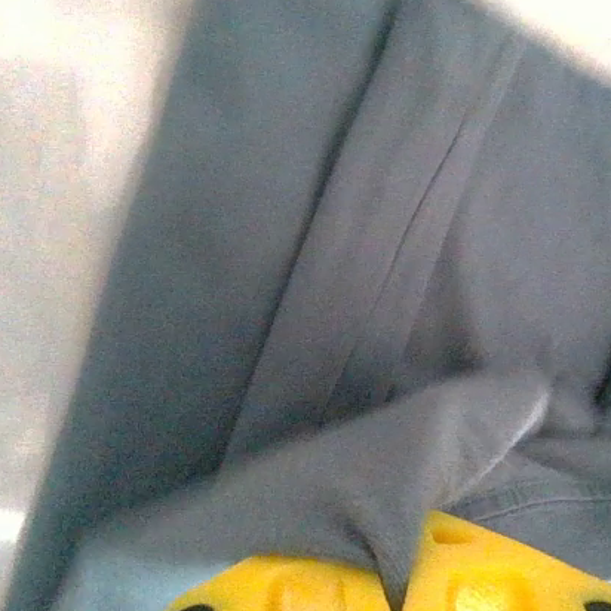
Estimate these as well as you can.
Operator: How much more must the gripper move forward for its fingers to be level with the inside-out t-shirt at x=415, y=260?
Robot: around 8.8 centimetres
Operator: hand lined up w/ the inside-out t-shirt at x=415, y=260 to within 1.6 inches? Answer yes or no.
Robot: yes
